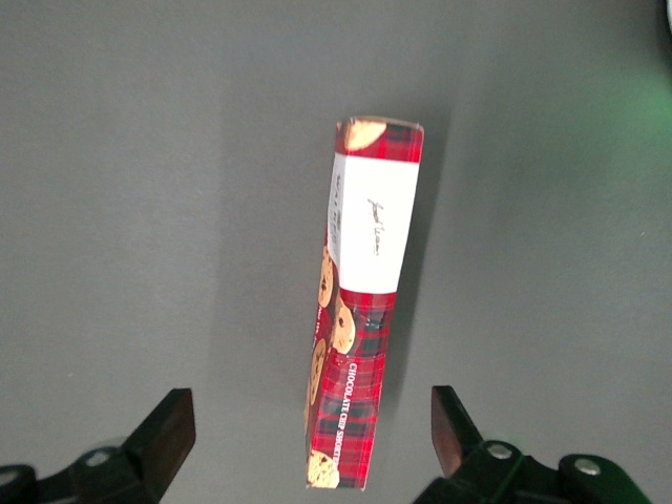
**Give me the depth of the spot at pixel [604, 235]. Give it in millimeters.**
Approx. 321 mm

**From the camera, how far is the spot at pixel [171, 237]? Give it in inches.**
Approx. 12.2 in

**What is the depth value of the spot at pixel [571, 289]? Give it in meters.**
Approx. 0.333 m

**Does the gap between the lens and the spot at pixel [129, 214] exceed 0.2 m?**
Yes

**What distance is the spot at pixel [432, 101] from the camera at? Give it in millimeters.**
Approx. 289 mm

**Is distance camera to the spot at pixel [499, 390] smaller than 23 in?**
Yes

